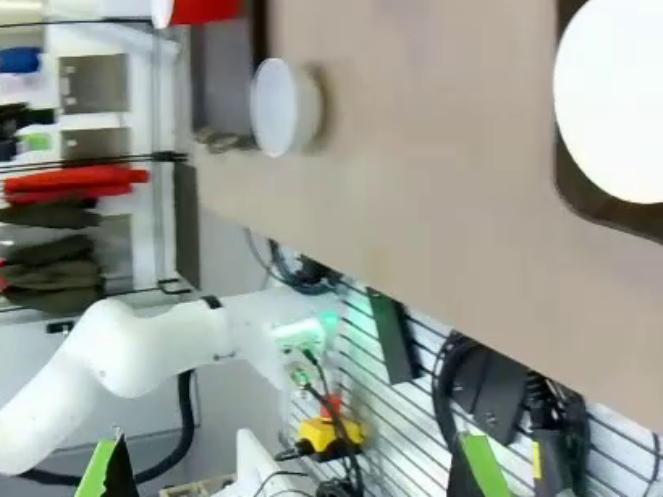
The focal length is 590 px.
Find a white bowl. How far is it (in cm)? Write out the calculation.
Position in the image: (283, 94)
Opposite edges: (287, 62), (287, 151)
Span in the image = 151 − 62 = 89 px
Actual span ≈ 10.0 cm
Distance = focal length × actual span ÷ span in the image = 590 × 10.0 ÷ 89 = 66.3 cm
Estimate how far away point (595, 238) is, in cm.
35.0
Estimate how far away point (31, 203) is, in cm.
407.9
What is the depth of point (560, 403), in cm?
55.1
